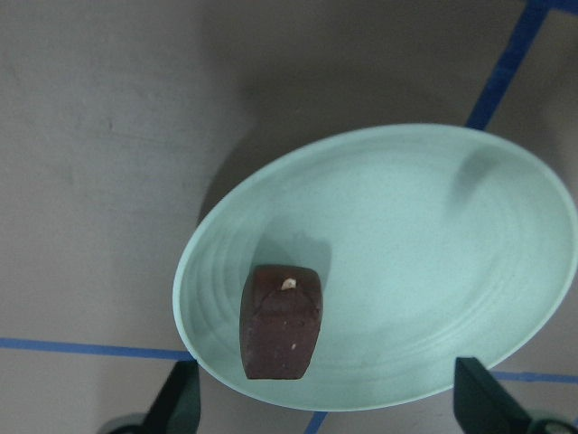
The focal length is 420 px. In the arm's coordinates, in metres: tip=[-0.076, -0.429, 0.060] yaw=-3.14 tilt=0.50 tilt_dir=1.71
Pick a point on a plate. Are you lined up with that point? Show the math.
Plate: pixel (436, 231)
Where the gripper would land: (315, 314)
Gap right in the image ≈ 0.066 m
Gap up in the image ≈ 0.013 m
Image right, in the arm's axes = (cos(yaw), sin(yaw)) = (cos(-3.14), sin(-3.14)) = (-1.000, -0.002)
Image up, in the arm's axes = (-sin(yaw), cos(yaw)) = (0.002, -1.000)
Move = gap right × image right + gap up × image up = 0.066 × (-1.000, -0.002) + 0.013 × (0.002, -1.000) = (-0.066, -0.013) m
Goal = tip + move = (-0.076, -0.429) + (-0.066, -0.013) = (-0.142, -0.442) m
Distance to move = √((-0.066)² + (-0.013)²) = 0.067 m
Lined up (within 0.02 m)? 0.067 ≥ 0.02, so no
